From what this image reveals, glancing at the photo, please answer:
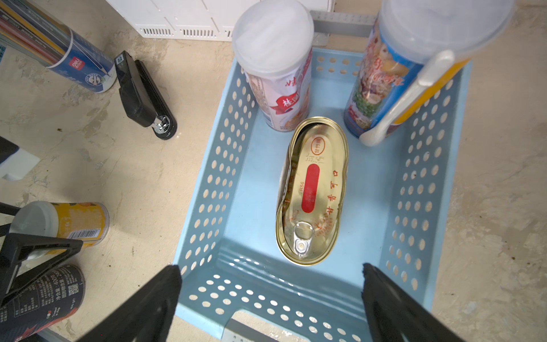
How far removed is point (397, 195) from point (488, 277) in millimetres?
118

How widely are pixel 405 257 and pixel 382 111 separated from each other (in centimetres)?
12.7

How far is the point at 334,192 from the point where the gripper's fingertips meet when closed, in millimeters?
134

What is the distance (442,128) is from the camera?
167 millimetres

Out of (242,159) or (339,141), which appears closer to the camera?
(339,141)

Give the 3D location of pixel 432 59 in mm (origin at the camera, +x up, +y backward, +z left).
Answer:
(58, -108, -91)

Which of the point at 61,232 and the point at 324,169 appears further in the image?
the point at 61,232

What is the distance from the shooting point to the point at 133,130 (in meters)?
0.329

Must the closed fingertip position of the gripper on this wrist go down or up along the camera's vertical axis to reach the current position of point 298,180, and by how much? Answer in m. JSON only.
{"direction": "up", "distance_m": 0.039}

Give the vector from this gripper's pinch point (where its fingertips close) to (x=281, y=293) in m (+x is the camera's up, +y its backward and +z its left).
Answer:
(-0.088, -0.135, -0.013)

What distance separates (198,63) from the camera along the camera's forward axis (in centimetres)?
32.4

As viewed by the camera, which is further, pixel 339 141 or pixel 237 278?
pixel 237 278

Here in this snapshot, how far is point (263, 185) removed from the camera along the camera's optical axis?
265mm

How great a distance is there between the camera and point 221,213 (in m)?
0.246

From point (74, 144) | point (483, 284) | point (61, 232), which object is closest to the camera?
point (483, 284)

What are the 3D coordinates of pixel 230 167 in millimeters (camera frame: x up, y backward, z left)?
(3, -242, 50)

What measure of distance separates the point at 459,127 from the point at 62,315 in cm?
51.6

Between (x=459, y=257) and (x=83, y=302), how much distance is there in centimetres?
51.1

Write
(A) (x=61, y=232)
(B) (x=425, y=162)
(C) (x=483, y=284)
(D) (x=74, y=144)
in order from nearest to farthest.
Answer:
(B) (x=425, y=162) → (C) (x=483, y=284) → (A) (x=61, y=232) → (D) (x=74, y=144)

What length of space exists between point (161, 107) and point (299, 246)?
0.290m

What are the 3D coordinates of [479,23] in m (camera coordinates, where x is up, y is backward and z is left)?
(0.075, -0.105, -0.115)

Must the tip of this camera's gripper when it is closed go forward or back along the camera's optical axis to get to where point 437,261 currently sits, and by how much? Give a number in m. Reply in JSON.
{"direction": "forward", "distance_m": 0.048}

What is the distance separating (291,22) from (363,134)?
0.429 ft

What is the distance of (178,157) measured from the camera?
0.994 ft

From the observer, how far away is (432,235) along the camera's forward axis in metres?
0.149

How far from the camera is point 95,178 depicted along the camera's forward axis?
0.328m

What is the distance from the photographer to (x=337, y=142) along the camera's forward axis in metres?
0.214
